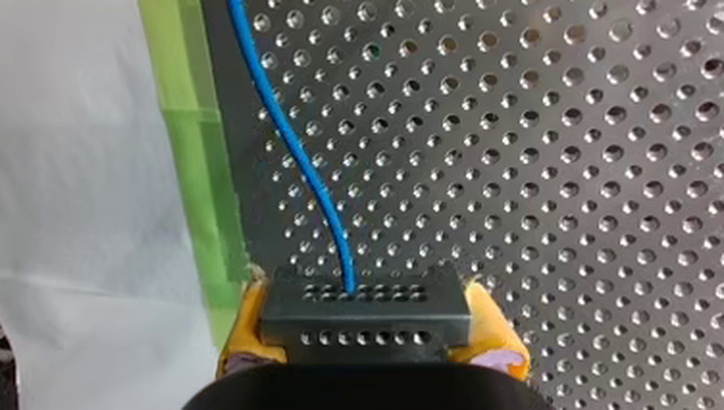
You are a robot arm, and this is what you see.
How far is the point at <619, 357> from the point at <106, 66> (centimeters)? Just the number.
36.3
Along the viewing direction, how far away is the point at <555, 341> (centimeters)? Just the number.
35.7
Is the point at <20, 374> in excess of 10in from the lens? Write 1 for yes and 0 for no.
1
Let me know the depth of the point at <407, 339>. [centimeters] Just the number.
11.1
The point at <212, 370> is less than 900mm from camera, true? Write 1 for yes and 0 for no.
1
